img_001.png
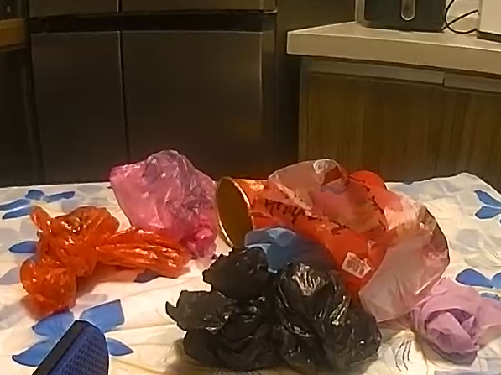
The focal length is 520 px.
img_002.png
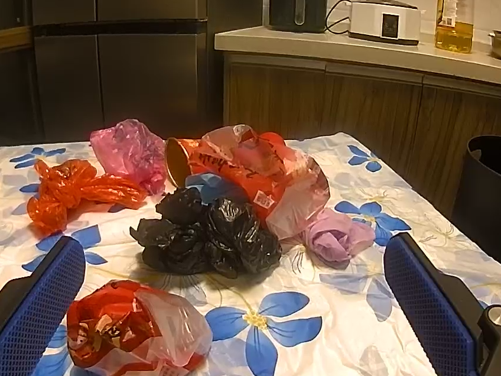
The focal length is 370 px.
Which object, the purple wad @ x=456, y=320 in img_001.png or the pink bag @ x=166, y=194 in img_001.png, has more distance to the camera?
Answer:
It would be the pink bag.
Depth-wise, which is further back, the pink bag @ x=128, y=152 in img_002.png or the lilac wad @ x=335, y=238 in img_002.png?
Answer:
The pink bag is deeper.
